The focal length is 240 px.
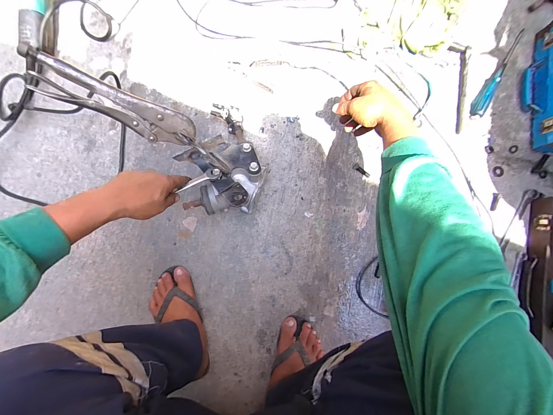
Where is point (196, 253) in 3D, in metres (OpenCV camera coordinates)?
(-0.193, 0.111, 0.588)

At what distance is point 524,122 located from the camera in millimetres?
628

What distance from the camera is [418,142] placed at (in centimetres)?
31.2

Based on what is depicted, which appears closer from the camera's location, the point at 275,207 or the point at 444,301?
the point at 444,301

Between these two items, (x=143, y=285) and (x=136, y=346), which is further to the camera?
(x=143, y=285)

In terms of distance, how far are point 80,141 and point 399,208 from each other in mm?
751

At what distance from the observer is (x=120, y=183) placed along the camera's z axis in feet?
1.117

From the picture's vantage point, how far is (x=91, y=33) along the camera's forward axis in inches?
26.00

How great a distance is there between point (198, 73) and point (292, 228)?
1.551ft

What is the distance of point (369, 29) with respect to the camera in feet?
2.107

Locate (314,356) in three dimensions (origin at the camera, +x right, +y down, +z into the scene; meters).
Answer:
(0.085, 0.331, 0.540)

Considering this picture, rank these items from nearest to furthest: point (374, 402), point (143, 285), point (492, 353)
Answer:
point (492, 353) → point (374, 402) → point (143, 285)

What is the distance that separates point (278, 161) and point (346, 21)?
432 millimetres

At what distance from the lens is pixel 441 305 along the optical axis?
0.201m

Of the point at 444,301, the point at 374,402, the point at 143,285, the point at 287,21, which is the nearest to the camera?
the point at 444,301

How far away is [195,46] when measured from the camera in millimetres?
649

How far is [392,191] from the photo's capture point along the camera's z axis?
28.8 cm

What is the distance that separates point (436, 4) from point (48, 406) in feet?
3.256

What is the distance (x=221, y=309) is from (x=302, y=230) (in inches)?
10.58

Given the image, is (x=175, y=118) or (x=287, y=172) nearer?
(x=175, y=118)

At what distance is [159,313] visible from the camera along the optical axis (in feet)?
1.746

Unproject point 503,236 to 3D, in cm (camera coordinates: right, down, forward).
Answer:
(57.1, 7.3, 60.9)

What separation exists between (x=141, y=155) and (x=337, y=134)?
19.88 inches
